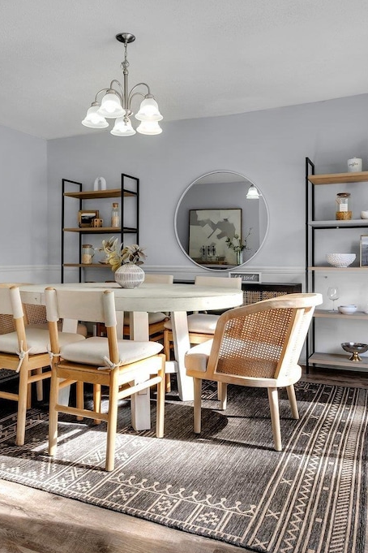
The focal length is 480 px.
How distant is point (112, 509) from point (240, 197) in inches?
135

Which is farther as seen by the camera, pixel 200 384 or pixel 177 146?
pixel 177 146

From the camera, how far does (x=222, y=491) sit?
6.72 ft

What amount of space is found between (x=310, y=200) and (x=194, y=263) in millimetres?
1310

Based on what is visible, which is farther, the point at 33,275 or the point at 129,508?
the point at 33,275

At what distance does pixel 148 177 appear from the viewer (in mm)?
5208

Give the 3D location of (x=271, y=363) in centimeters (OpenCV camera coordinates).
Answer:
(46, 45, 250)

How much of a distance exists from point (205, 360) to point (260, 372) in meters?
0.30

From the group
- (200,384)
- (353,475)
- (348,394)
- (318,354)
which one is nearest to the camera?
(353,475)

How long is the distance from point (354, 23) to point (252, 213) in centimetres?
202

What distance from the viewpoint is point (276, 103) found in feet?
14.7

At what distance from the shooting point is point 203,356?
2.62 meters

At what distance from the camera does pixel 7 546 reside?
1652 mm

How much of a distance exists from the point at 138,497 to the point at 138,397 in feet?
2.65

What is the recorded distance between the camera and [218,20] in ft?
9.50

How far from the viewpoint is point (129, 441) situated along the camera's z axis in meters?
2.60

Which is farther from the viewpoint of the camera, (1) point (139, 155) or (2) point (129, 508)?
(1) point (139, 155)

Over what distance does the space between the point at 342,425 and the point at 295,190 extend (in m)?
2.38

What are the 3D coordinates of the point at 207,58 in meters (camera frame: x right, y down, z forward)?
(0.17, -1.57, 3.45)

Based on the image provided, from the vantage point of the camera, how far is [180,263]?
16.6 feet

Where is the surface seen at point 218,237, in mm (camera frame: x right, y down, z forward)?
(346, -394, 4849)

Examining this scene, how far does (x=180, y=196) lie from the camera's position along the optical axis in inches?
198

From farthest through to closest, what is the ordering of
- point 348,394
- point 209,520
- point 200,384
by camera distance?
1. point 348,394
2. point 200,384
3. point 209,520
